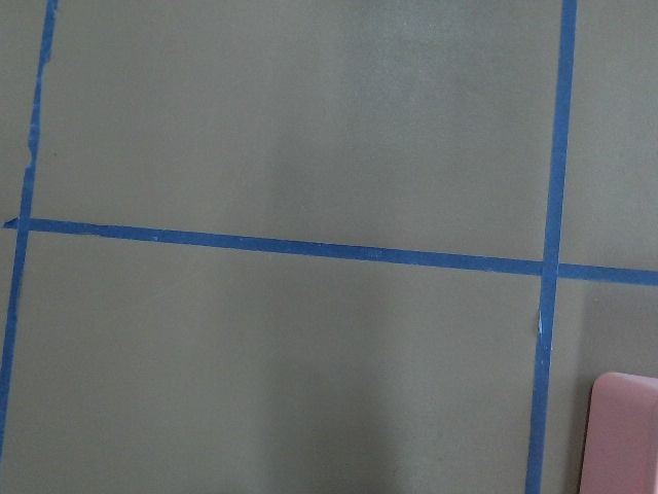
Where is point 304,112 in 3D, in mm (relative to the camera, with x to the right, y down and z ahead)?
(-19, -99, 354)

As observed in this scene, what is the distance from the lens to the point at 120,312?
1.193ft

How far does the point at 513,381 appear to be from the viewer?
32.6cm

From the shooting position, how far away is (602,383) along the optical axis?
306 mm

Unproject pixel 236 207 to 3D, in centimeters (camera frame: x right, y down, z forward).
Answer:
(-7.0, -2.9, 35.6)

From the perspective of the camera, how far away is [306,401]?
343 mm

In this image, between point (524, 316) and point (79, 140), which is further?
point (79, 140)

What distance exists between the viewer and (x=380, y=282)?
1.117 ft

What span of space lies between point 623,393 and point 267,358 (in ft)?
0.749

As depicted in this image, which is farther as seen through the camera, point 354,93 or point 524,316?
point 354,93

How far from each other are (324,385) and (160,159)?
211mm

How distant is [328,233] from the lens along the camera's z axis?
0.347m

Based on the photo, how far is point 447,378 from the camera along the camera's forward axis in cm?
33.2

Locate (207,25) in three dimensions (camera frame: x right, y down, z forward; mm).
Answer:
(-95, -170, 366)

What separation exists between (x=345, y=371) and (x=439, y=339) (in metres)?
0.070

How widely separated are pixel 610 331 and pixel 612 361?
20 mm

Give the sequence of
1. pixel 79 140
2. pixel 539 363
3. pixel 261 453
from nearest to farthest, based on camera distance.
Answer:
pixel 539 363, pixel 261 453, pixel 79 140

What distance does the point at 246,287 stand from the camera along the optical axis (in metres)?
0.353

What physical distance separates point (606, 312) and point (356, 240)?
0.578ft

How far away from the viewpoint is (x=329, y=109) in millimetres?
351

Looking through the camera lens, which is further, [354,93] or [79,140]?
[79,140]

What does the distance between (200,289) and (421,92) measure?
0.218 meters

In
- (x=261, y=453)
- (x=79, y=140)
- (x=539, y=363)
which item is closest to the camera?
(x=539, y=363)
